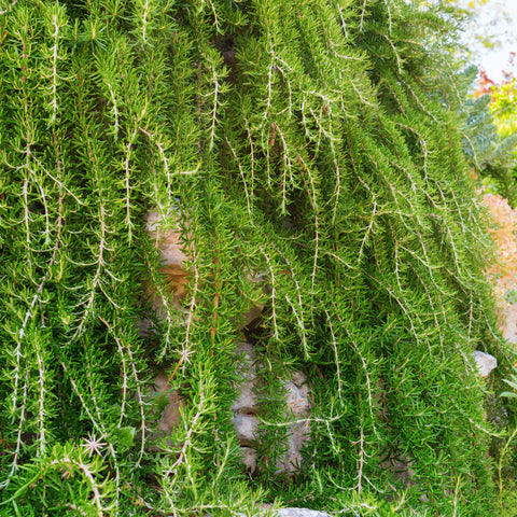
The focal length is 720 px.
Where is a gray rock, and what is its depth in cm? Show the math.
Position in the image: (246, 429)
Endpoints: (241, 415), (250, 446)
Size in pixels = √((250 − 241)² + (446 − 415)²) = 32 px
Actual size ≈ 6.0 cm
Depth = focal length × actual size / size in pixels = 720 × 6.0 / 32 = 135.0 cm
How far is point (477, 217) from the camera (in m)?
1.695
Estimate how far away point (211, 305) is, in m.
1.176
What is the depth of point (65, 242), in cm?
113.6
